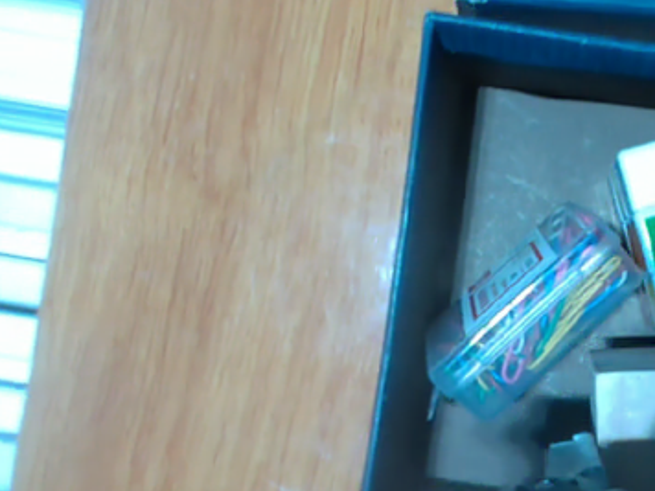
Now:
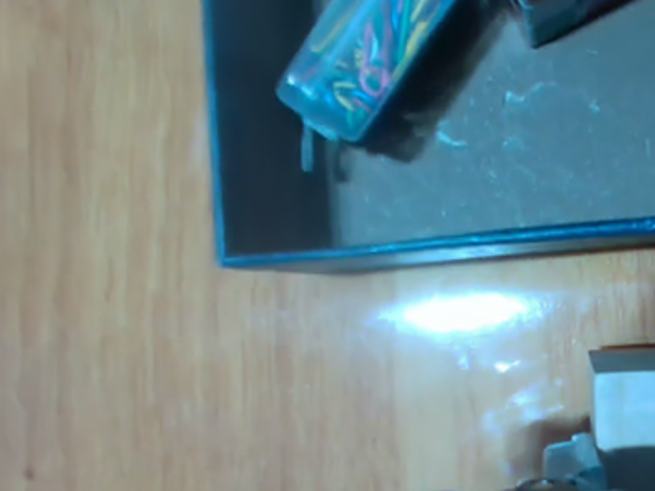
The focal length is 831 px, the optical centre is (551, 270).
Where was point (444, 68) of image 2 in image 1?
hidden
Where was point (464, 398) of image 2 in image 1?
out of view
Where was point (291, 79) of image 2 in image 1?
[445, 367]
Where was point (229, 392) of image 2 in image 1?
out of view
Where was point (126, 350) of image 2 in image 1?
out of view
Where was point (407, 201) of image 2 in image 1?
[503, 432]
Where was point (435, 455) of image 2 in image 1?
out of view
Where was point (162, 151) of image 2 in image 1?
[292, 336]
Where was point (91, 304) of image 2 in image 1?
[198, 460]
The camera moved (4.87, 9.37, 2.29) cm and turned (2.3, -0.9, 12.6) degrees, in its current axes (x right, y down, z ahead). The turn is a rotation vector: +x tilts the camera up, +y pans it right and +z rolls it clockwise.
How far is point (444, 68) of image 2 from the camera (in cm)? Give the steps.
Match in image 1: hidden, so can't triangulate
Estimated depth ≈ 27.2 cm
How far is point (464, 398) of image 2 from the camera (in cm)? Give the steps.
Match in image 1: out of view, so can't triangulate
Estimated depth ≈ 26.9 cm
